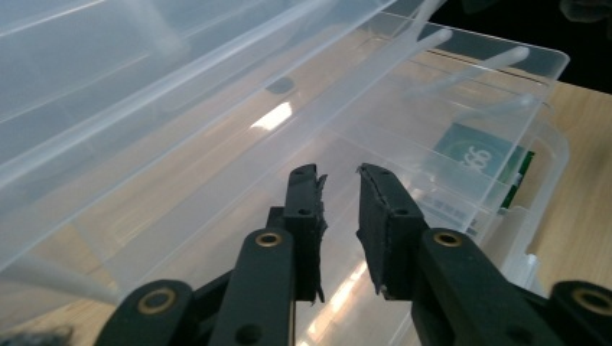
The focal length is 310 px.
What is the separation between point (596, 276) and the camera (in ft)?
0.902

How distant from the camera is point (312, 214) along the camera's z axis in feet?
0.260

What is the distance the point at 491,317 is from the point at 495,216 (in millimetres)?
222

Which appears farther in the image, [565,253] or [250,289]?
[565,253]

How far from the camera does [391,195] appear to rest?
0.085 m

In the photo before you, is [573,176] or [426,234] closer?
[426,234]

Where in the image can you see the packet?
(479,154)

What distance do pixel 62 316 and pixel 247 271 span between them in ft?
1.125

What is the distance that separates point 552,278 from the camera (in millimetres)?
277

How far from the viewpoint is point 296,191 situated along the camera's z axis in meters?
0.092

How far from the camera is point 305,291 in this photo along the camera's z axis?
0.268 feet

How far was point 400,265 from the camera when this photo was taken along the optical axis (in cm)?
7.8

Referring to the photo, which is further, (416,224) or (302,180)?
(302,180)

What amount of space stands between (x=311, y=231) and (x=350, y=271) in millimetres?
238

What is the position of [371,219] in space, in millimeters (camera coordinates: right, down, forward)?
(18, 13, 89)

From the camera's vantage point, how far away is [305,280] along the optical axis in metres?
0.081

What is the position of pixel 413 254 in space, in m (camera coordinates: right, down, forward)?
(0.026, 0.020, 0.077)

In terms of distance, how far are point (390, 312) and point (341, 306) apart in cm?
4.3
